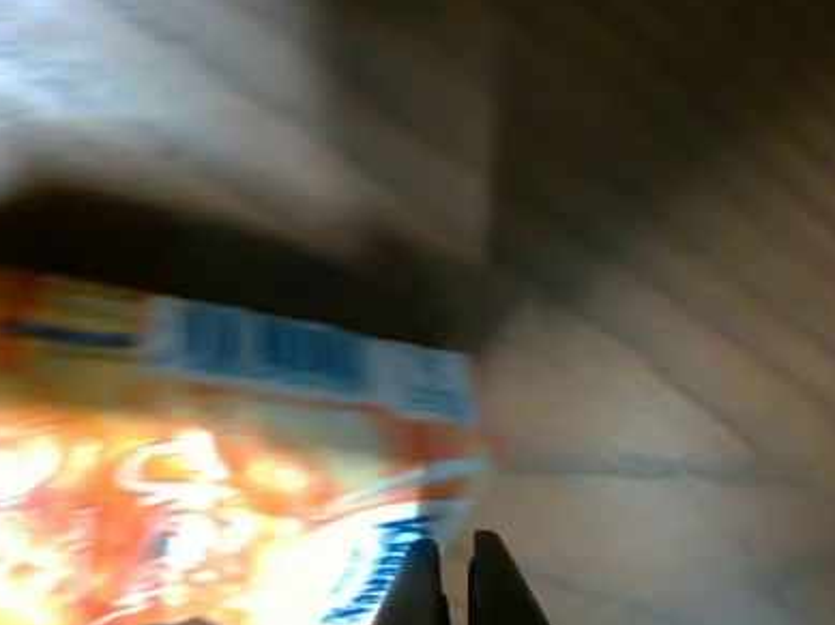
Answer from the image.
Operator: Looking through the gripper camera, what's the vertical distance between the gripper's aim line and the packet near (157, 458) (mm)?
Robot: 25 mm up
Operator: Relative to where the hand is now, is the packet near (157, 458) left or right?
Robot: left
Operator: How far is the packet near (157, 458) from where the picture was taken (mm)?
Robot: 80 mm
